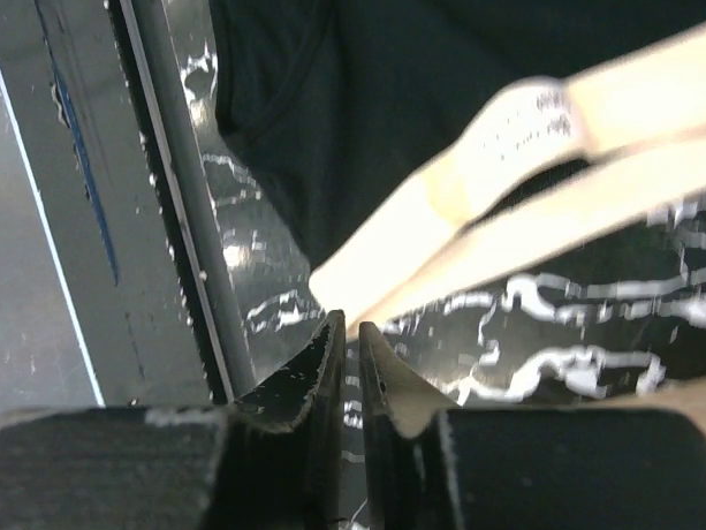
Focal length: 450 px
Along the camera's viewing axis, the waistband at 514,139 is 19 centimetres out.
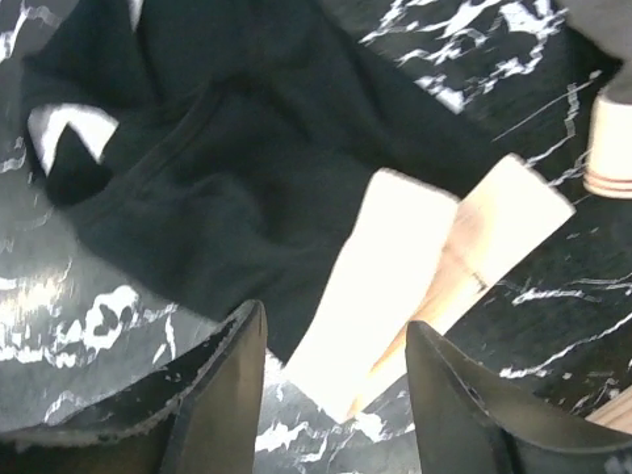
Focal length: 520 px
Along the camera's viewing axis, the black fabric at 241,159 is 25 centimetres out.
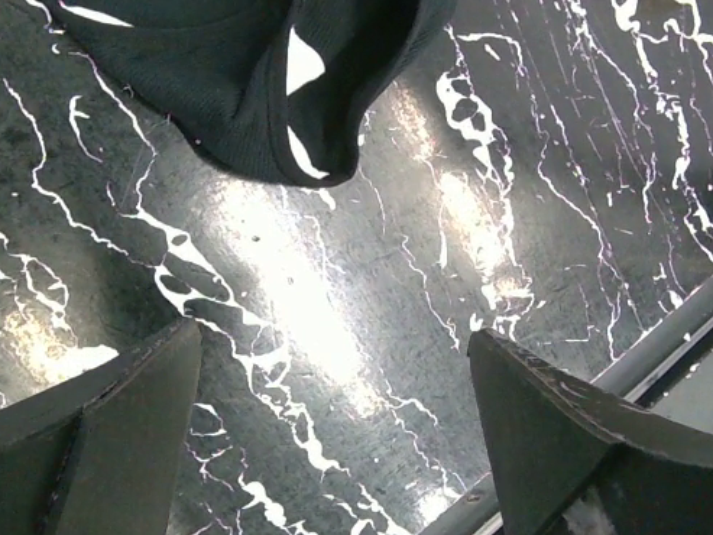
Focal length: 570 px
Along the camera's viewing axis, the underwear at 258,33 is 24 centimetres out.
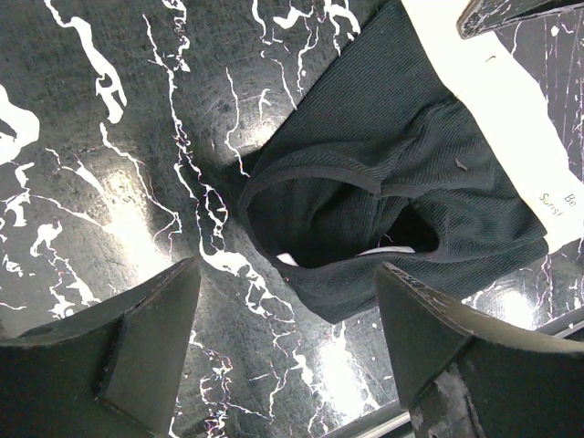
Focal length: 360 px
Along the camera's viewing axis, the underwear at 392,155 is 21 centimetres out.
